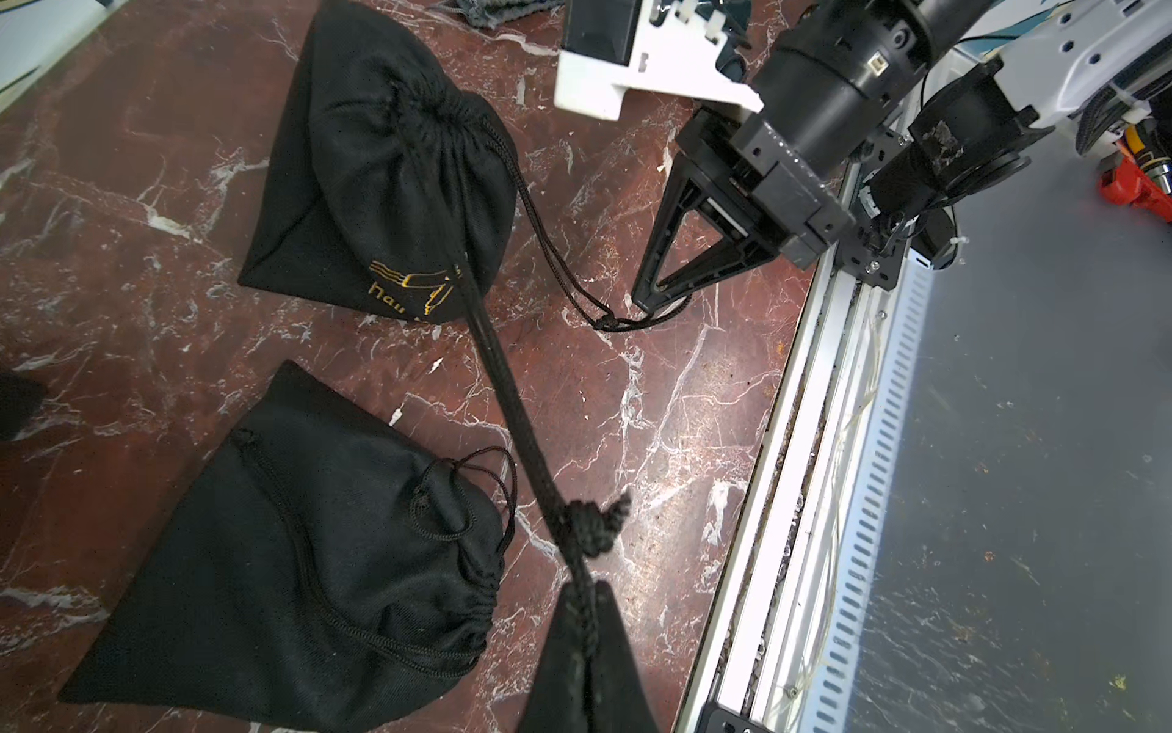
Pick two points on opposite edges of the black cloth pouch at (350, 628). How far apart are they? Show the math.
Actual span ≈ 18.5 cm
Opposite edges: (172, 516), (447, 690)
Apparent span = √((447 − 172)² + (690 − 516)²) = 325 px
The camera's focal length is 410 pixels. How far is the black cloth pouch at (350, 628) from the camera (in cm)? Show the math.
Depth = focal length × actual span ÷ apparent span = 410 × 18.5 ÷ 325 = 23.3 cm
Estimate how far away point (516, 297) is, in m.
0.381
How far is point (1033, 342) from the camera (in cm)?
46.8
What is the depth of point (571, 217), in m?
0.410
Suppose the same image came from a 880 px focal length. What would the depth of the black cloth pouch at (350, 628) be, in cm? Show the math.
Depth = focal length × actual span ÷ apparent span = 880 × 18.5 ÷ 325 = 50.1 cm
